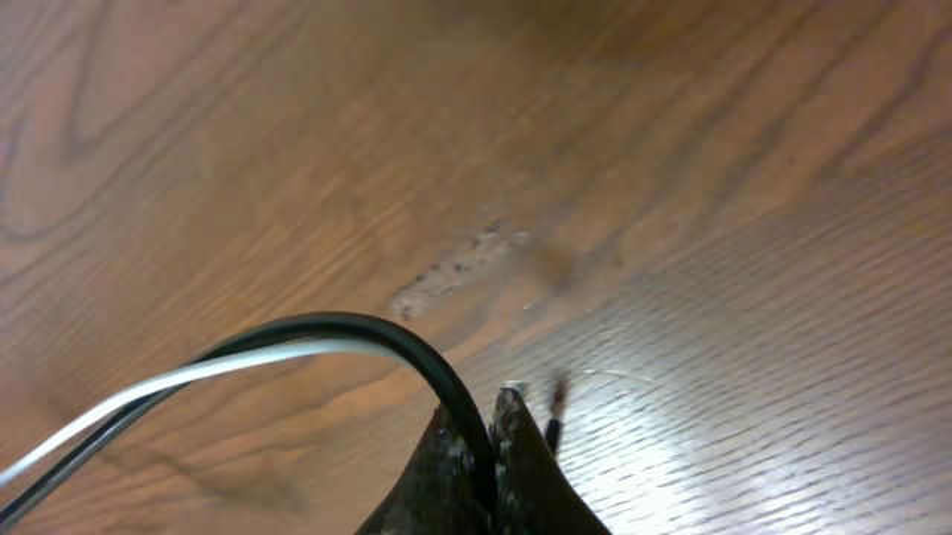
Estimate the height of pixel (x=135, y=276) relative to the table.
0.0 cm
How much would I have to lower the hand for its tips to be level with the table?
13.4 cm
